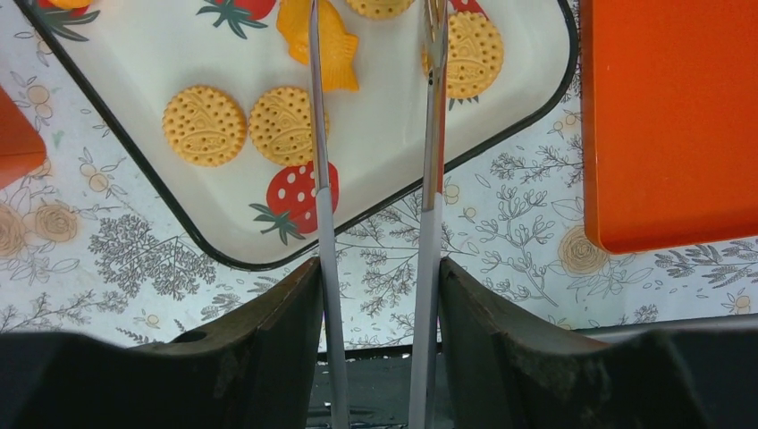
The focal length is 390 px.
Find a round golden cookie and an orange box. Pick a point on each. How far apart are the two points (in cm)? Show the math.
Round golden cookie: at (280, 115), depth ≈ 23.2 cm
Orange box: at (22, 145), depth ≈ 23.1 cm
Offset across the image ≈ 15.7 cm
Depth offset = 23.2 − 23.1 = 0.1 cm
Distance = √(offset across the image² + depth offset²) = √(15.7² + 0.1²) = 15.7 cm
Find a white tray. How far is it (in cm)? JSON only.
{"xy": [140, 49], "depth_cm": 22.9}
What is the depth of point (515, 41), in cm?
23.6
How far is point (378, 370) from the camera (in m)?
0.294
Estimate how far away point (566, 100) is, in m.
0.249
